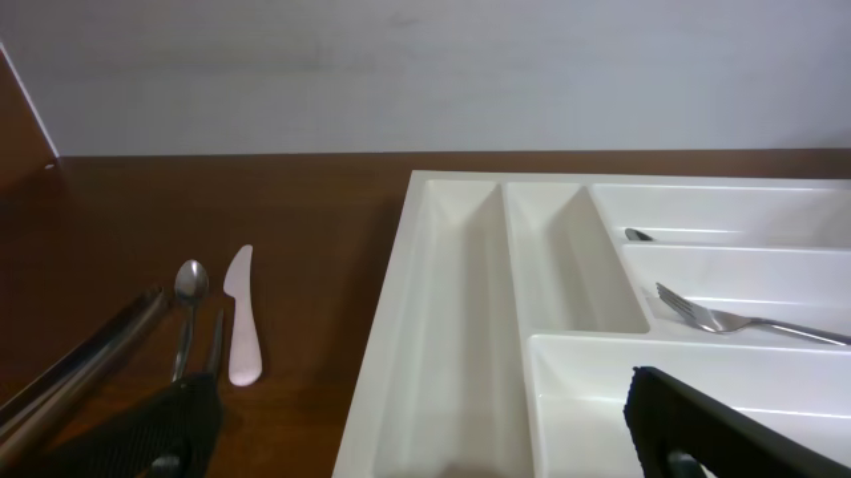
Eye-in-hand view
(1) If the knife near (246, 364) is tapped gently on its left side as the camera sees it, so it shifts a bit, are the fork near (708, 319) and the knife near (246, 364) further apart or closer together afterwards?
Solution: closer together
(2) If the fork near (708, 319) tows the spoon near (190, 283) behind it, which way is the pair heading in the image, right or left?
Solution: right
(3) Pushing it away from the image centre, which direction does the spoon near (190, 283) go: right or left?
Solution: left
(4) Which side of centre would the knife near (246, 364) appear on in a copy of this photo wrongly mirrored left-to-right twice, right or left?
Solution: left
